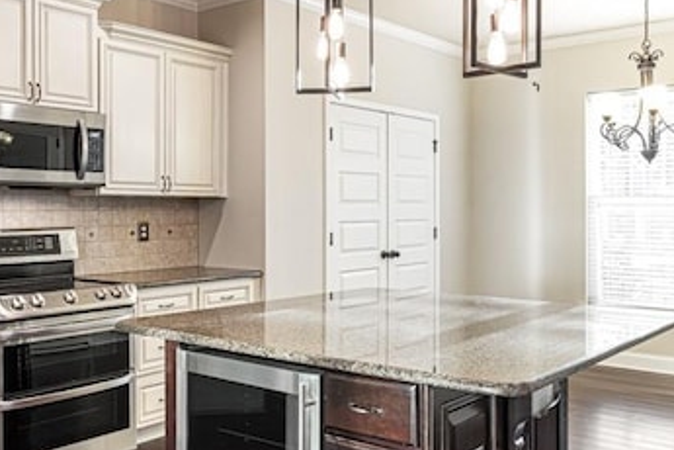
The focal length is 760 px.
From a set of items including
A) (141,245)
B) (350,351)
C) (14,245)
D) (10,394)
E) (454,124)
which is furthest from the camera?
(454,124)

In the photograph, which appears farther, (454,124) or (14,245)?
(454,124)

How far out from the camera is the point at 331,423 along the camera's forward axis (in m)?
2.07

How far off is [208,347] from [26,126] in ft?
7.20

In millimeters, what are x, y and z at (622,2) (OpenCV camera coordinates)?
(2042, -1579, 5529)

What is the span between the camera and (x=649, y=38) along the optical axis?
616cm

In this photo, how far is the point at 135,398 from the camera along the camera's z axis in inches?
165

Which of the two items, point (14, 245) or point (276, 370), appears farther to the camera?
point (14, 245)

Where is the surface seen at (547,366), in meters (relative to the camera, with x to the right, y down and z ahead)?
(0.52, 0.35, 1.84)

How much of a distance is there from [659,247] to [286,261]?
3162 mm

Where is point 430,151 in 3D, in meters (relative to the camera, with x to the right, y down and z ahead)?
(0.81, -0.63, 6.61)

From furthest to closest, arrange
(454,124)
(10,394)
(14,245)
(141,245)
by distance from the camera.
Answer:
(454,124) > (141,245) > (14,245) > (10,394)

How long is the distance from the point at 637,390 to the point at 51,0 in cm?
468

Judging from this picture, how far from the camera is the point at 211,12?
528cm

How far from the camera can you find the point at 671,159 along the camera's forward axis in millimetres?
6119

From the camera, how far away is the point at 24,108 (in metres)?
3.92

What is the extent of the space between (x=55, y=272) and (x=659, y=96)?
3713mm

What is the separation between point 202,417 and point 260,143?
281 cm

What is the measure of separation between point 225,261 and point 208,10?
5.65ft

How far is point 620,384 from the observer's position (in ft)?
18.8

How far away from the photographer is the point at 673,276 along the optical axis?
6095 millimetres

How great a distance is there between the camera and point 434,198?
6.68 m

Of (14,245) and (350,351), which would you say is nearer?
(350,351)
